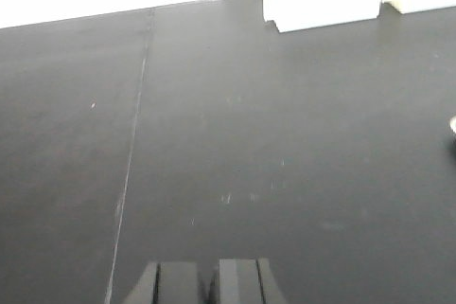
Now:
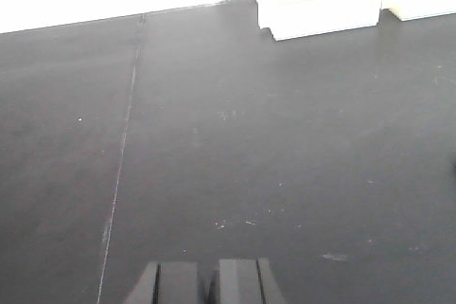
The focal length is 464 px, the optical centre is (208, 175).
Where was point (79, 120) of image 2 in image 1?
[92, 106]
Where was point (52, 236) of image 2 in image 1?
[69, 208]
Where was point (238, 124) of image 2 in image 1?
[243, 109]
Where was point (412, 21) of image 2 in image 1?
[412, 13]
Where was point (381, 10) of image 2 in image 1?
[382, 4]
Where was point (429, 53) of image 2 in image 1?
[427, 43]
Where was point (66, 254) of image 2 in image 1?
[83, 224]
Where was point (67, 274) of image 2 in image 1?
[84, 241]
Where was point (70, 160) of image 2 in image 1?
[84, 142]
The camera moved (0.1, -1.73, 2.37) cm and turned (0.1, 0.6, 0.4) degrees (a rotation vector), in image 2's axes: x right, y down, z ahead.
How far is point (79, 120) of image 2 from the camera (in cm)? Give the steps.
Match in image 1: (92, 106)
Lens distortion: small
With the camera's turn undone = (92, 106) rotated by (-0.1, -0.6, -0.4) degrees = (86, 107)
Shift in y = 107 - 120 = -13 px
Pixels from centre = 107 - 175 = -68 px
Depth = (focal length * move down - pixels from centre * move ahead) / shift = (464 * (-1.73) - (-68) * 2.37) / (-13) = (-802.72 - (-161.16)) / (-13) = -641.56 / (-13) = 49.4 cm
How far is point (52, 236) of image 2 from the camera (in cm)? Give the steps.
Match in image 1: (69, 208)
Lens distortion: small
With the camera's turn undone = (69, 208) rotated by (-0.1, -0.6, -0.4) degrees = (64, 210)
Shift in y = 210 - 236 = -26 px
Pixels from centre = 210 - 175 = 35 px
Depth = (focal length * move down - pixels from centre * move ahead) / shift = (464 * (-1.73) - 35 * 2.37) / (-26) = (-802.72 - 82.95) / (-26) = -885.67 / (-26) = 34.1 cm
